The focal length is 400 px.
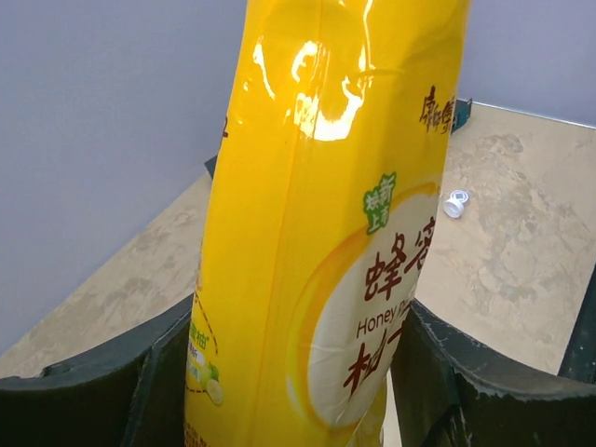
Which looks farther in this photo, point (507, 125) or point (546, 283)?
point (507, 125)

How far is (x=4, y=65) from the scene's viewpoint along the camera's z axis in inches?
21.46

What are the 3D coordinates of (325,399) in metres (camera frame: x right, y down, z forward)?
(0.005, 0.034, 0.077)

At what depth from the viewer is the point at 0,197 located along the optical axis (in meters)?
0.592

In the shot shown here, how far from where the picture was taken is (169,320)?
0.335ft

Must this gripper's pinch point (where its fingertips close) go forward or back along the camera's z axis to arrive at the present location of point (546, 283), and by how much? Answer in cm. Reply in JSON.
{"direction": "forward", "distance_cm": 38.2}

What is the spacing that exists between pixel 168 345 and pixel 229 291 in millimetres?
20

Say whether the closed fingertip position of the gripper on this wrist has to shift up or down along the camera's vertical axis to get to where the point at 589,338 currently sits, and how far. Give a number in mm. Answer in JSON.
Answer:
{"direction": "down", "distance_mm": 118}

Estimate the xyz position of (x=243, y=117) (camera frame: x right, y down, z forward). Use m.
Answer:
(-0.011, -0.021, 0.080)

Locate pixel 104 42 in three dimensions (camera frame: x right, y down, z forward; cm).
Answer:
(-29.0, -27.3, 62.3)

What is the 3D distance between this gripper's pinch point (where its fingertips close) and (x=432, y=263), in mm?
486

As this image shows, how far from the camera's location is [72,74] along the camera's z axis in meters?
0.605

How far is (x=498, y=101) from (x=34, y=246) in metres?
0.917

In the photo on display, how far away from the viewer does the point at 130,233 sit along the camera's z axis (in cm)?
76.7

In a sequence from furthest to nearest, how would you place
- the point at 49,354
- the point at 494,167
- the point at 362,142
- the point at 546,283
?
the point at 494,167, the point at 49,354, the point at 546,283, the point at 362,142

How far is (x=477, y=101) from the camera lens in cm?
81.8

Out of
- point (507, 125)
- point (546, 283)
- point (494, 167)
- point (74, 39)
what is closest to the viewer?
point (546, 283)

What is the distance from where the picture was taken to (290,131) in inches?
2.95

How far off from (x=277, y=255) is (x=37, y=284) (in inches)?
28.65

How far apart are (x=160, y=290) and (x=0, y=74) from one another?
364 millimetres

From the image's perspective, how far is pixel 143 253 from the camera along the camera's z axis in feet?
2.419

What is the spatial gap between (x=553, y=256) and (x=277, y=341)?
0.606 m

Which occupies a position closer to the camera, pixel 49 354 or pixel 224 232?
pixel 224 232

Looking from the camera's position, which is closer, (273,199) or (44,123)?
(273,199)

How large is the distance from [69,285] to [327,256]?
2.480 ft

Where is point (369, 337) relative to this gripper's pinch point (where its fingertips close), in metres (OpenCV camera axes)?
(0.011, -0.002, -0.066)

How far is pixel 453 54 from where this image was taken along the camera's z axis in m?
0.078
